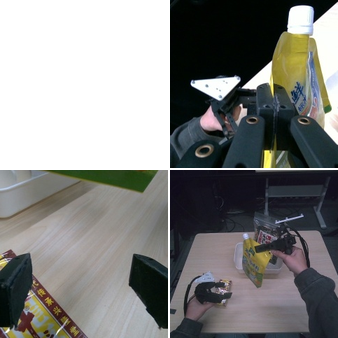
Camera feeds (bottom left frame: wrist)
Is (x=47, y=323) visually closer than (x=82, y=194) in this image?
Yes

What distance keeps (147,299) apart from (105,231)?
0.558 feet

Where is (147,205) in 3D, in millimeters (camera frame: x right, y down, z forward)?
(131, -100, 329)

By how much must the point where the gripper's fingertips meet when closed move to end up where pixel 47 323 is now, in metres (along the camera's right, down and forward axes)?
(-0.028, 0.051, 0.009)

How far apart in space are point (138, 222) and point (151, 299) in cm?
22.8

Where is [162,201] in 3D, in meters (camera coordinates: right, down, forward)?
(0.176, -0.120, 0.361)

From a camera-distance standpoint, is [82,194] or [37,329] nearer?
[37,329]

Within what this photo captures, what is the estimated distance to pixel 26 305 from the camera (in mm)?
125

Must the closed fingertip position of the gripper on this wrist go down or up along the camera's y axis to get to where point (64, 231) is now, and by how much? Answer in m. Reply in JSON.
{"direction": "up", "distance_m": 0.039}

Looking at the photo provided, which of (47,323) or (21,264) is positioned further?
(47,323)

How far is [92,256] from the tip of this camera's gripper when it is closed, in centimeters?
9.7

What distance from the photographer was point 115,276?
20.2cm

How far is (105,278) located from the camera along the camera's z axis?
0.20m

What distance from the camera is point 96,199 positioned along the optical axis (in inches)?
11.37

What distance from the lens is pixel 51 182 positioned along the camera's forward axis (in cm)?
22.0

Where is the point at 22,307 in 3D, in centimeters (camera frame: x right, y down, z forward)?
(-3.3, 2.9, 7.9)

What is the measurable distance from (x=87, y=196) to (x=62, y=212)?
0.243ft

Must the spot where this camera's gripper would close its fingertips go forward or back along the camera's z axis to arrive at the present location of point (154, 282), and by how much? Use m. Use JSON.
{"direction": "back", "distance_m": 0.032}

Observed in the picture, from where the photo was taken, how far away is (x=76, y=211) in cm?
25.2

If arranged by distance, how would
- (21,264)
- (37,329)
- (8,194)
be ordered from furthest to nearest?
(8,194) → (37,329) → (21,264)

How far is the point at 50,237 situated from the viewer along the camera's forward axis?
0.674 feet

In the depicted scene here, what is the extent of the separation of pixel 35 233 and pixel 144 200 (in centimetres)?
25.4

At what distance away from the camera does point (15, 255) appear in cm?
14.8

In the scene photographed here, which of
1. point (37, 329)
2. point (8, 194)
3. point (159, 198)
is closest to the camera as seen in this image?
point (37, 329)

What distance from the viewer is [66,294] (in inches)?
6.62

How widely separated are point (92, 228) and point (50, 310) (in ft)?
0.49

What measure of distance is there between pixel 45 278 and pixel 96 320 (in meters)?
0.07
